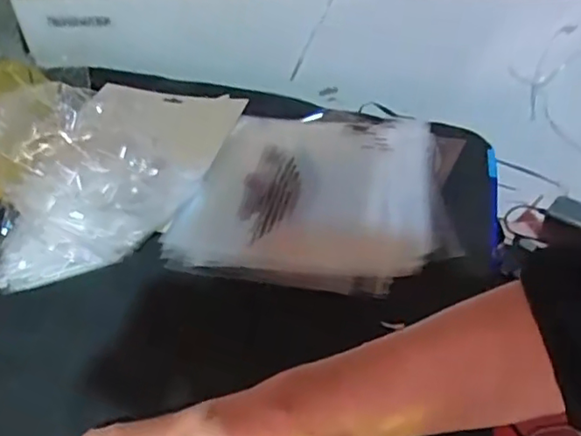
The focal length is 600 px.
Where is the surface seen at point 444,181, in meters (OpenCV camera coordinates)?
(0.153, -0.036, 0.601)

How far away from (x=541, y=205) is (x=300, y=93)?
0.410 m

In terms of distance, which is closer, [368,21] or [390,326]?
[390,326]

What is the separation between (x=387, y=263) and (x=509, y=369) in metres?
0.186

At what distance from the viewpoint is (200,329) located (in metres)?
0.502

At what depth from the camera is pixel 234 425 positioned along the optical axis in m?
0.310

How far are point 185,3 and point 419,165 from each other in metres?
0.408

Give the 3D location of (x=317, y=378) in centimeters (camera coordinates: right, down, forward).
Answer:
(1.5, 8.8, 33.0)

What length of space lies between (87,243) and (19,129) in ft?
0.367

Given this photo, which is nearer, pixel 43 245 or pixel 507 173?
pixel 43 245

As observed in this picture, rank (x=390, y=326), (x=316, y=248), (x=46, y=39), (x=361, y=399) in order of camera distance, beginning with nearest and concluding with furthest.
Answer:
(x=361, y=399) < (x=390, y=326) < (x=316, y=248) < (x=46, y=39)

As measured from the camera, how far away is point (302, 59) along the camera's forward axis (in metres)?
0.836

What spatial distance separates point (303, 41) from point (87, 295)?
1.540 feet

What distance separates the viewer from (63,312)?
510mm

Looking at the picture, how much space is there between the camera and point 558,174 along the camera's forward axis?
897mm

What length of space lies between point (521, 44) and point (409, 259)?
1.348 feet

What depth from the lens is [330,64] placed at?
2.740 ft

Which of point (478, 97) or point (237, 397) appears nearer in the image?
point (237, 397)

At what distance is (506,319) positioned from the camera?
34.6cm

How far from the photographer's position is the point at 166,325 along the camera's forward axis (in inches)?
19.70

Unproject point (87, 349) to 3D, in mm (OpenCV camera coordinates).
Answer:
(-165, 107, 489)

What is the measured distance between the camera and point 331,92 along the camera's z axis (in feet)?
2.840

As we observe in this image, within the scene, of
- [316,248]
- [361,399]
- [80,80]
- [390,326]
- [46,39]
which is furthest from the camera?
[46,39]
